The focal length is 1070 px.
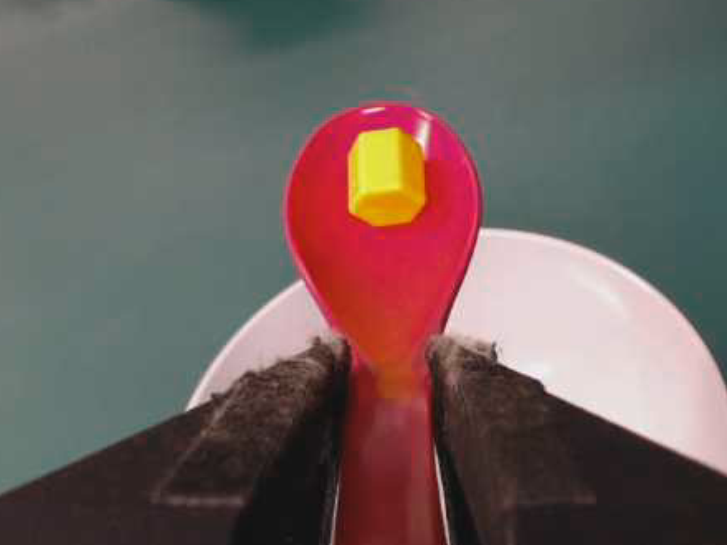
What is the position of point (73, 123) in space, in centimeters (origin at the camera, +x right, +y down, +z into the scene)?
(-13.8, -7.1, 52.1)

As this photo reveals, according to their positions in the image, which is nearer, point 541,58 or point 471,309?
point 471,309

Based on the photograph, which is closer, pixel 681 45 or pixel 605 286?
pixel 605 286

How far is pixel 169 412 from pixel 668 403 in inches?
7.31

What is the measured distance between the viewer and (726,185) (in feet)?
1.32

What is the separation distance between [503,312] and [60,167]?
253mm

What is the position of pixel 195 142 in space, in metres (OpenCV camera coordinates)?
(-0.075, -0.058, 0.490)

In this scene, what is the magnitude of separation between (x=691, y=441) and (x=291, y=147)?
24.7cm

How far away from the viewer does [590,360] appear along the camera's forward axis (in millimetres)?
323

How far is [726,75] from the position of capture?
44.1cm

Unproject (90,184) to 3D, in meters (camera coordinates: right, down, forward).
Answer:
(-0.122, -0.039, 0.488)

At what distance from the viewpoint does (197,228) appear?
453mm

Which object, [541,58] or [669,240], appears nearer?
[669,240]

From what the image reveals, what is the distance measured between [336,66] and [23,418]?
21.2 centimetres

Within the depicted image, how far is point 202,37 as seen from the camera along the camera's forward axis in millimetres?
542

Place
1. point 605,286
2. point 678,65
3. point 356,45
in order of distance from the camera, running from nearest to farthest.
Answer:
point 605,286 → point 678,65 → point 356,45

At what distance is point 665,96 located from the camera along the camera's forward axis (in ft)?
1.45

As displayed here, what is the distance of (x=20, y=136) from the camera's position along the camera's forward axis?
0.52 meters

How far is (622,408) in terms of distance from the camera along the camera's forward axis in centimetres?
31.3

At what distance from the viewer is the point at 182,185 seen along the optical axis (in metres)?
0.47

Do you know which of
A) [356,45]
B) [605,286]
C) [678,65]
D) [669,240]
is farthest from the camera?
[356,45]

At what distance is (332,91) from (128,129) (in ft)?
0.32

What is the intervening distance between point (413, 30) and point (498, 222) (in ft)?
0.43
